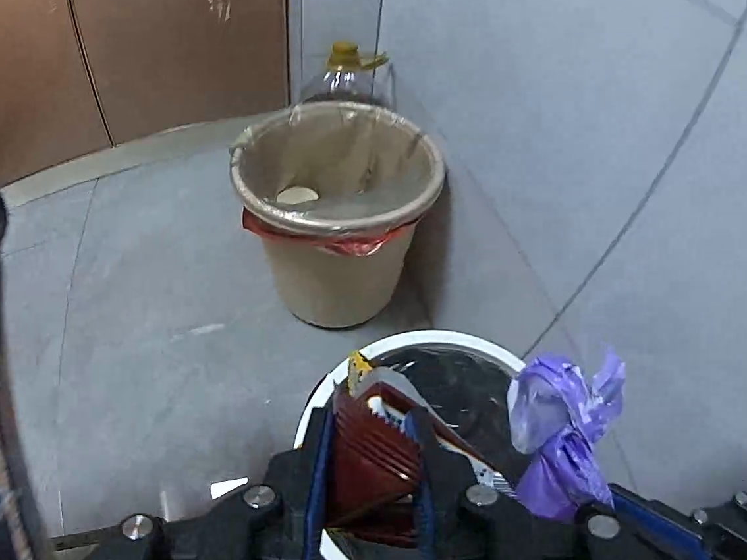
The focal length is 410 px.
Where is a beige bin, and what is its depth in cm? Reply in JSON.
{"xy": [334, 183], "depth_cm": 63.3}
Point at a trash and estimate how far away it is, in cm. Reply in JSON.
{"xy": [558, 415], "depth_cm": 14.2}
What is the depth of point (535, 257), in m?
0.363
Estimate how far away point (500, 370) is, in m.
0.360
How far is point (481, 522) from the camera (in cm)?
7.0
